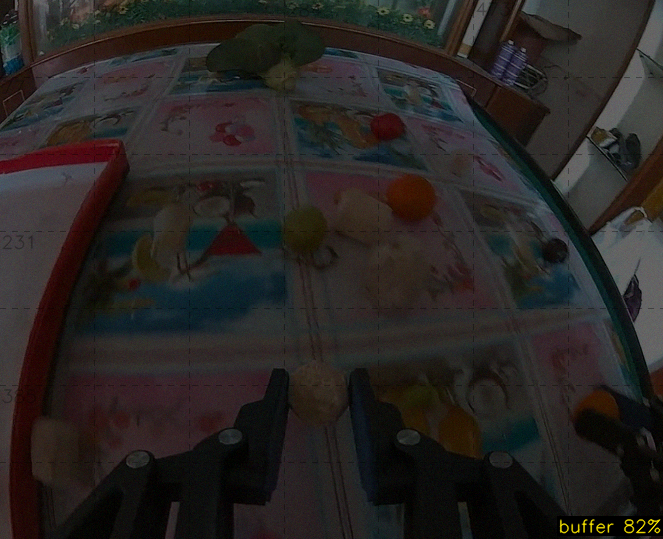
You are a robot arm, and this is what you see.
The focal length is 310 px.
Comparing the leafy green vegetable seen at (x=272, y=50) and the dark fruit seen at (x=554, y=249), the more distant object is the leafy green vegetable.
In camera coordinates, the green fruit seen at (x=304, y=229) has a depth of one hundred sixty-six millimetres.
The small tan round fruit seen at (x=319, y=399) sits one hundred seven millimetres from the camera.
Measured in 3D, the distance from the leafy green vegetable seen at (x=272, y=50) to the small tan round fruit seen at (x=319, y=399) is three hundred fifty-four millimetres.
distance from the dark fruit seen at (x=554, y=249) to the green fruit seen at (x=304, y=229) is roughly two hundred thirty-three millimetres
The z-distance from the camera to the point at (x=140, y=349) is one hundred twenty-four millimetres.
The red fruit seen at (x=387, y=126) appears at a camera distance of two hundred seventy-two millimetres.
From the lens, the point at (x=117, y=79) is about two hundred ninety-four millimetres away.
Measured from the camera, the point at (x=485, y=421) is one hundred forty millimetres away.
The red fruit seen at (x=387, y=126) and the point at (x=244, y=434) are two hundred eighty-one millimetres apart.
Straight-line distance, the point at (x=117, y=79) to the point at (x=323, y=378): four hundred sixty-seven millimetres.
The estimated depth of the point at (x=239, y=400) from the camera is one hundred twenty-three millimetres.
